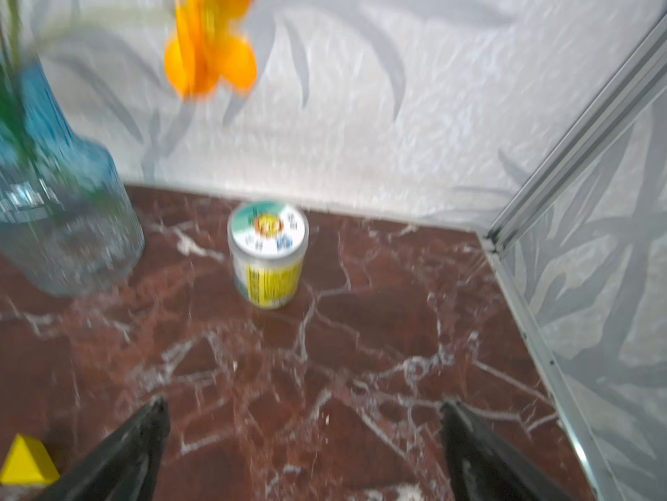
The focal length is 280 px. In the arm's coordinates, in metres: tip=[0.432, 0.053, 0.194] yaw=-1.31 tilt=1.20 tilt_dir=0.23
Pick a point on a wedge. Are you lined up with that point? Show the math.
Wedge: at (26, 462)
Going straight down, the gripper lands at: (284, 476)
Gap right in the image ≈ -0.189 m
Gap up in the image ≈ 0.000 m
Image right, in the arm's axes = (cos(yaw), sin(yaw)) = (cos(-1.31), sin(-1.31)) = (0.258, -0.966)
Image up, in the arm's axes = (-sin(yaw), cos(yaw)) = (0.966, 0.258)
Move = gap right * image right + gap up * image up = -0.189 * (0.258, -0.966) + 0.000 * (0.966, 0.258) = (-0.049, 0.183) m
New position = tip + move = (0.432, 0.053) + (-0.049, 0.183) = (0.383, 0.236) m
Distance to move = sqrt((-0.049)^2 + 0.183^2) = 0.189 m
Lined up (within 0.02 m)? 0.189 >= 0.02, so no
